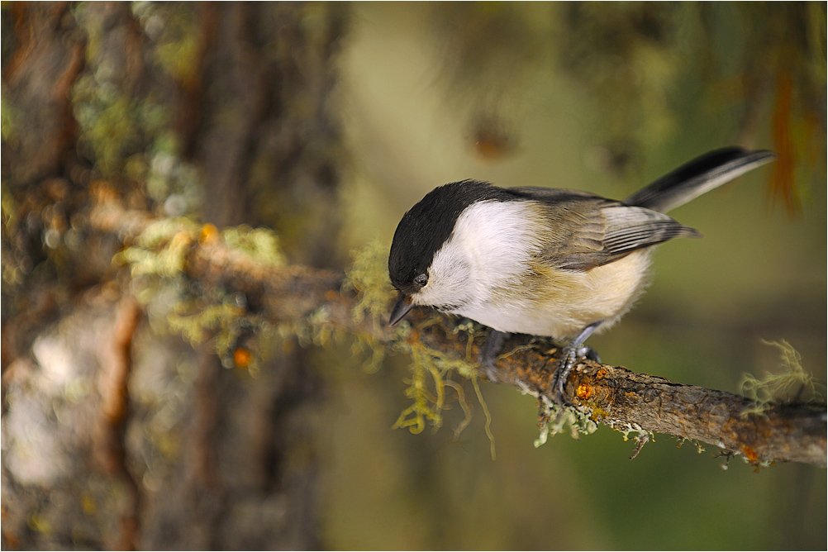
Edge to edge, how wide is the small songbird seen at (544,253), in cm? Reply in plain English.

The breadth of the small songbird seen at (544,253) is about 5.9 cm.

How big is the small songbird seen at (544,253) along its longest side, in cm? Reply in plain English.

Lengthwise, the small songbird seen at (544,253) comes in at around 11.2 cm.

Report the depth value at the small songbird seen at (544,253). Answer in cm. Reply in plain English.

The small songbird seen at (544,253) has a depth from the camera of 16.1 cm.

